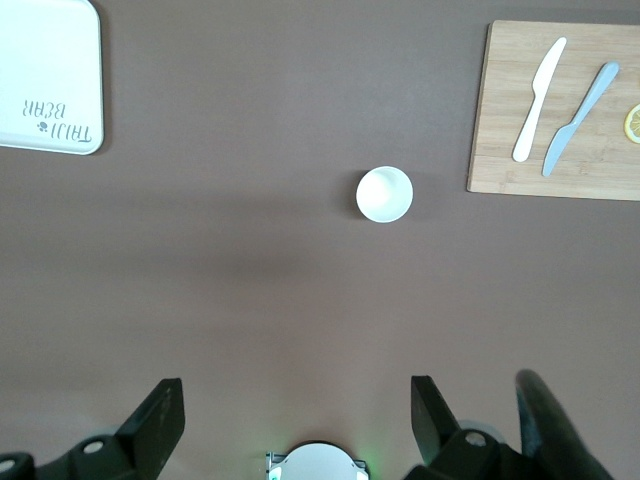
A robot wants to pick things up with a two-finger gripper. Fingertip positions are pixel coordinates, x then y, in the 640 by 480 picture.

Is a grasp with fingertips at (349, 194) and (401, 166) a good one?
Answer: Yes

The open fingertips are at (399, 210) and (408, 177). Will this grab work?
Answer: No

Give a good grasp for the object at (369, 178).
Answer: [[359, 214], [411, 180]]

